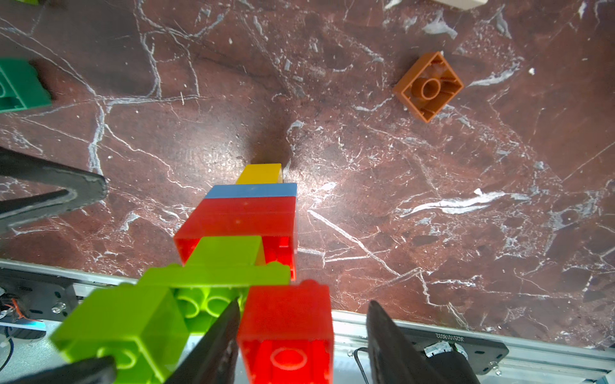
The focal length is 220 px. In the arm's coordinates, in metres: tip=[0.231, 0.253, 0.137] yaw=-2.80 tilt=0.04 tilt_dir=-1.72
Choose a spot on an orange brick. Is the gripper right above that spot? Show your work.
Orange brick: pixel (429, 86)
Where the gripper would land: (303, 311)
Offset right in the picture: about 0.093 m
Offset up in the picture: about 0.085 m
Picture right, in the arm's axes = (cos(yaw), sin(yaw)) = (cos(-2.80), sin(-2.80)) = (-0.942, -0.335)
Picture up, in the arm's axes = (-sin(yaw), cos(yaw)) = (0.335, -0.942)
Move = offset right * picture right + offset up * picture up = 0.093 * (-0.942, -0.335) + 0.085 * (0.335, -0.942) = (-0.059, -0.111) m
New position = tip + move = (0.231, 0.253) + (-0.059, -0.111) = (0.172, 0.142) m
Distance to move = sqrt((-0.059)^2 + (-0.111)^2) = 0.126 m
Lined up (within 0.02 m)? 0.126 >= 0.02, so no
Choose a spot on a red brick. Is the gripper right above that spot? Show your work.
Red brick: pixel (286, 329)
Where the gripper would land: (303, 311)
Offset right in the picture: about -0.006 m
Offset up in the picture: about 0.015 m (measured in the arm's xy plane; from this camera angle, the point appears below the landing spot)
Picture right, in the arm's axes = (cos(yaw), sin(yaw)) = (cos(-2.80), sin(-2.80)) = (-0.942, -0.335)
Picture up, in the arm's axes = (-sin(yaw), cos(yaw)) = (0.335, -0.942)
Move = offset right * picture right + offset up * picture up = -0.006 * (-0.942, -0.335) + 0.015 * (0.335, -0.942) = (0.011, -0.012) m
New position = tip + move = (0.231, 0.253) + (0.011, -0.012) = (0.242, 0.241) m
Distance to move = sqrt(0.011^2 + (-0.012)^2) = 0.016 m
Lined up (within 0.02 m)? 0.016 < 0.02, so yes
